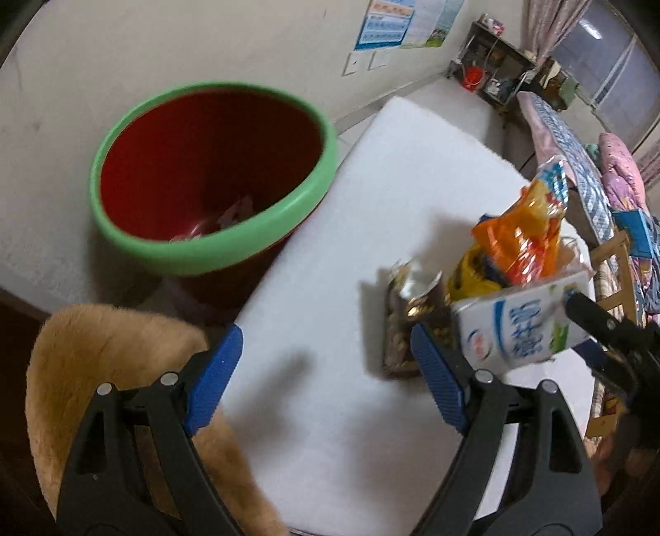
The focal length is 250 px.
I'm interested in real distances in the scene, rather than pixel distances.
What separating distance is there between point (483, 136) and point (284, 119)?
169.7 cm

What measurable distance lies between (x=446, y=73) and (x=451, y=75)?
0.058m

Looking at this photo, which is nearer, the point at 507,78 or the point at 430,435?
the point at 430,435

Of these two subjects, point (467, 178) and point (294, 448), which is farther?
point (467, 178)

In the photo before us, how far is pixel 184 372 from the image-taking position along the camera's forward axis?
0.241 ft

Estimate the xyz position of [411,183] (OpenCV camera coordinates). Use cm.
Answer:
(8.9, -8.2, 25.2)

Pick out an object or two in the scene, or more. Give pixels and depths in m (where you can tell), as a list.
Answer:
- white table (371, 215): 0.221 m
- bed (578, 157)
- brown-gold wrapper (408, 323)
- carton (520, 326): 0.120 m
- tan fluffy cushion (103, 371)

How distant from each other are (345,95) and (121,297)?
0.932 meters

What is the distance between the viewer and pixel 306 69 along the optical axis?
0.505 meters

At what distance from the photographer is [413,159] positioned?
0.890 feet

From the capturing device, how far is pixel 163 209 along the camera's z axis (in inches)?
11.95

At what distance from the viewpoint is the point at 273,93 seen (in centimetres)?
24.2

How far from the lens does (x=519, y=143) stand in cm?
100.2

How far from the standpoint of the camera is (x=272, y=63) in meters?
0.409

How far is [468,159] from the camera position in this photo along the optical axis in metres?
0.306

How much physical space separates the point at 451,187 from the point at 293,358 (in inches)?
9.94

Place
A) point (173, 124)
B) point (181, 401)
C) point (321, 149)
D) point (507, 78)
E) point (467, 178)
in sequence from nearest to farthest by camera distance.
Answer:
point (181, 401), point (321, 149), point (173, 124), point (467, 178), point (507, 78)

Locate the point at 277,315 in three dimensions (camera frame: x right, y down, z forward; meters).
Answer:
(-0.034, 0.038, 0.167)
